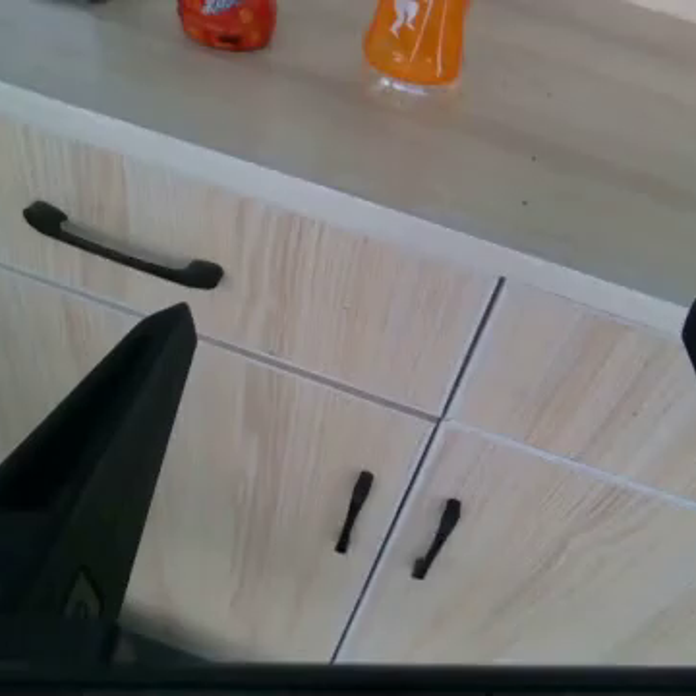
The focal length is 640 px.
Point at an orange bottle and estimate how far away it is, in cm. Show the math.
Pixel: (414, 35)
Opposite edges: (364, 45), (461, 45)
Span in the image = 461 − 364 = 97 px
Physical span ≈ 6.0 cm
Distance from the camera = focal length × physical span ÷ span in the image = 640 × 6.0 ÷ 97 = 39.6 cm
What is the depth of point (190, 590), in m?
0.936
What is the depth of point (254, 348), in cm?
44.2
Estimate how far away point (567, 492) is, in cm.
48.7
